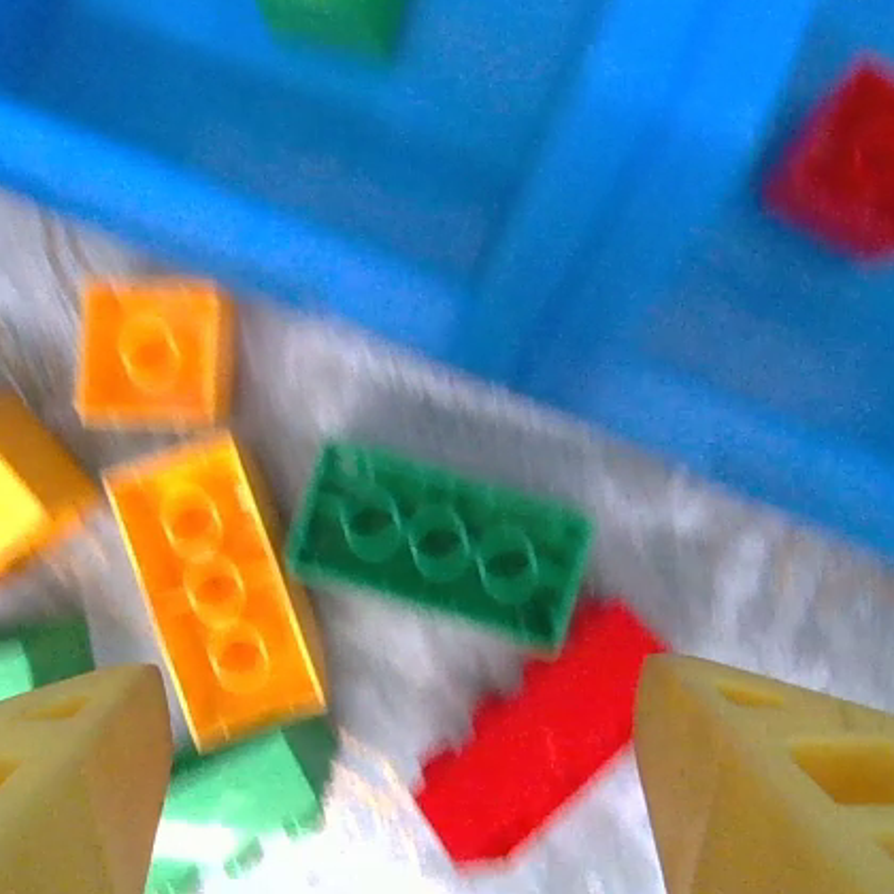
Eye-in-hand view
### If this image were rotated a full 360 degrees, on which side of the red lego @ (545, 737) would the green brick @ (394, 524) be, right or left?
Left

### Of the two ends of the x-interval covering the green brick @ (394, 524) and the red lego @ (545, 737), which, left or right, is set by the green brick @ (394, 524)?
Left

